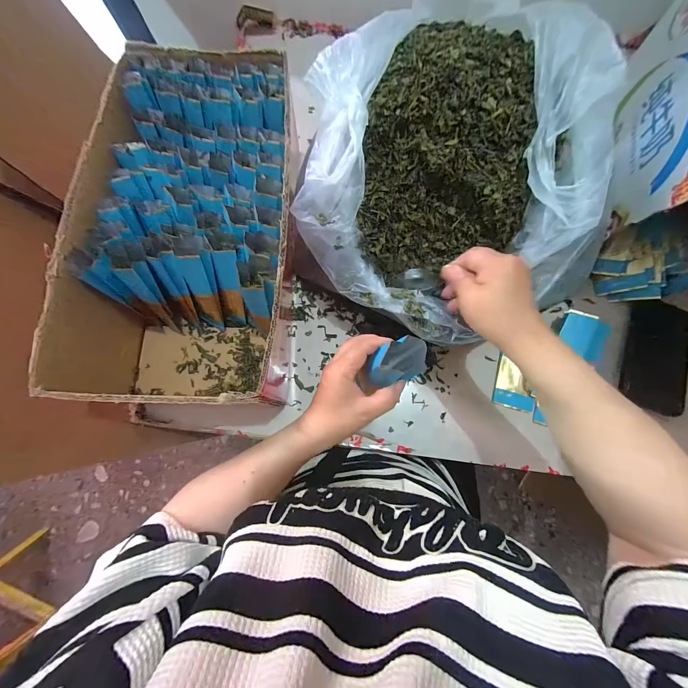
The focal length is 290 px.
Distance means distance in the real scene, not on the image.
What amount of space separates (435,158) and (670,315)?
1.321 ft

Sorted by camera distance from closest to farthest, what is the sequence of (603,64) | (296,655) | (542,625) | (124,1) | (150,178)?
(296,655)
(542,625)
(603,64)
(150,178)
(124,1)

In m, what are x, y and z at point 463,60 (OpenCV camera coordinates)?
(0.121, -0.285, 0.294)

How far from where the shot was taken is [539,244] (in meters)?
0.333

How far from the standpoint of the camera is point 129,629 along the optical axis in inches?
6.80

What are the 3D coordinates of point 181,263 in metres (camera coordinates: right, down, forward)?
(-0.179, -0.089, 0.325)

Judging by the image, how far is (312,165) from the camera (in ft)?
1.069

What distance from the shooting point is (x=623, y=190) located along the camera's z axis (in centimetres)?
39.5

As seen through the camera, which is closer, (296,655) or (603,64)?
(296,655)

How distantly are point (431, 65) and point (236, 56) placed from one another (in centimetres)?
26.4

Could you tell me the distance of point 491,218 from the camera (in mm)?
342

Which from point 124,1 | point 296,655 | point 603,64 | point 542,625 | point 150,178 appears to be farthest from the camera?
point 124,1

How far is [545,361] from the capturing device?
0.814 feet

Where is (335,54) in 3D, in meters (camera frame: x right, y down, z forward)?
(-0.008, -0.282, 0.286)

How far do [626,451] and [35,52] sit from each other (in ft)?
2.849

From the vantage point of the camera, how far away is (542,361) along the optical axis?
0.249m

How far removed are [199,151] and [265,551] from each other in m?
0.460

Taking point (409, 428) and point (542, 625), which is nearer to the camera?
point (542, 625)

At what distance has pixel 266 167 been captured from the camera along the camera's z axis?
36.7cm

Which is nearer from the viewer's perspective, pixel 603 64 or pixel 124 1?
pixel 603 64

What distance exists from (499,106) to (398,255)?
17.3cm

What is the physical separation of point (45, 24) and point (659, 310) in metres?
1.016

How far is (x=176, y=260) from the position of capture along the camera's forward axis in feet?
1.055
